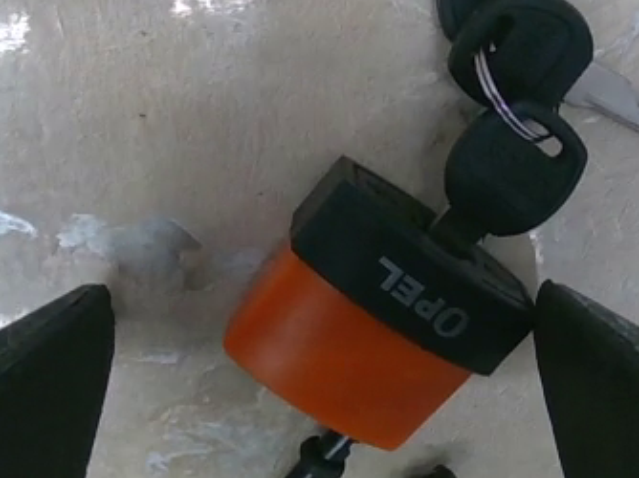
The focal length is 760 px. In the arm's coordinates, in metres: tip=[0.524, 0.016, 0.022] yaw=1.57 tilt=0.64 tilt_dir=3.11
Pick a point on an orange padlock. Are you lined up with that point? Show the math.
Orange padlock: pixel (372, 343)
Going straight down, the gripper lands at: (321, 300)
Gap right in the image: about 0.008 m
Gap up in the image: about -0.001 m
Image right, in the arm's axes = (cos(yaw), sin(yaw)) = (cos(1.57), sin(1.57)) = (0.001, 1.000)
Image up, in the arm's axes = (-sin(yaw), cos(yaw)) = (-1.000, 0.001)
Move = gap right * image right + gap up * image up = 0.008 * (0.001, 1.000) + (-0.001) * (-1.000, 0.001) = (0.001, 0.008) m
Target = tip + move = (0.524, 0.016) + (0.001, 0.008) = (0.525, 0.024) m
Distance to move = sqrt(0.001^2 + 0.008^2) = 0.008 m
Lined up (within 0.02 m)? 0.008 < 0.02, so yes
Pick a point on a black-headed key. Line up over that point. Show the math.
Black-headed key: pixel (515, 171)
Going straight down, the gripper lands at: (321, 300)
Gap right in the image: about 0.033 m
Gap up in the image: about 0.029 m
Image right, in the arm's axes = (cos(yaw), sin(yaw)) = (cos(1.57), sin(1.57)) = (0.001, 1.000)
Image up, in the arm's axes = (-sin(yaw), cos(yaw)) = (-1.000, 0.001)
Move = gap right * image right + gap up * image up = 0.033 * (0.001, 1.000) + 0.029 * (-1.000, 0.001) = (-0.029, 0.033) m
Target = tip + move = (0.524, 0.016) + (-0.029, 0.033) = (0.495, 0.049) m
Distance to move = sqrt((-0.029)^2 + 0.033^2) = 0.044 m
Lined up already (within 0.02 m)? 0.044 >= 0.02, so no
